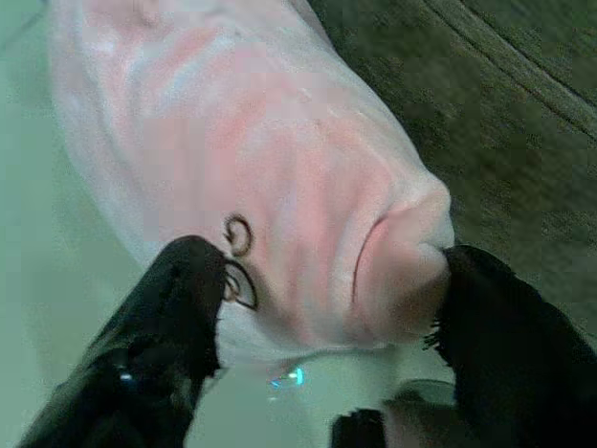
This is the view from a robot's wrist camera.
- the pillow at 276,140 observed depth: 105 mm
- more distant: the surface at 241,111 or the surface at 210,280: The surface at 241,111
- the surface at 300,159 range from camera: 102 mm
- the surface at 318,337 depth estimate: 106 mm
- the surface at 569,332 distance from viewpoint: 69 mm
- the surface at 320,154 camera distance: 100 mm
